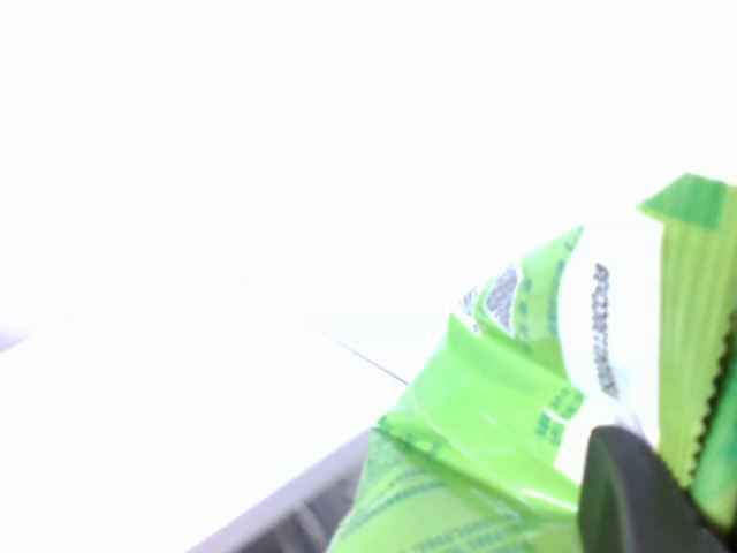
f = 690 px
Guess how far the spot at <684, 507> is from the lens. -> Approximately 3.4 inches
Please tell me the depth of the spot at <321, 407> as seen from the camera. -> Approximately 26.4 inches
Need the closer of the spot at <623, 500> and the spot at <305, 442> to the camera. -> The spot at <623, 500>
